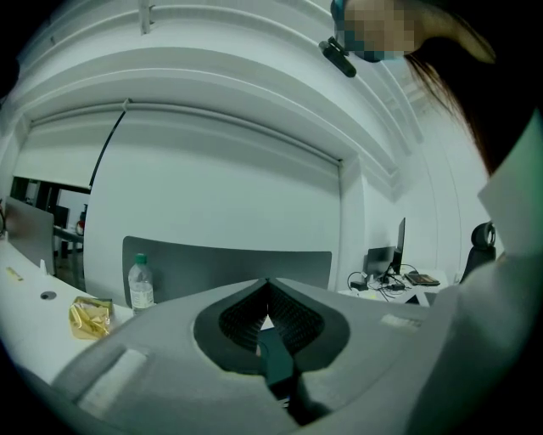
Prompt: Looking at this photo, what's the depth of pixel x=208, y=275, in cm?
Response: 35.2 centimetres.

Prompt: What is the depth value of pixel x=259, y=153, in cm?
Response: 78.2 centimetres.

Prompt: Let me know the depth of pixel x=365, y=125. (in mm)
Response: 927 millimetres.

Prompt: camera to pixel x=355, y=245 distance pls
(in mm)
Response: 878 millimetres.

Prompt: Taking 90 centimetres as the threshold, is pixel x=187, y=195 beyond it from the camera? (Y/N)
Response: N.

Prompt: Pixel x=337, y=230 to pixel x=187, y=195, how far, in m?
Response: 1.094 metres.

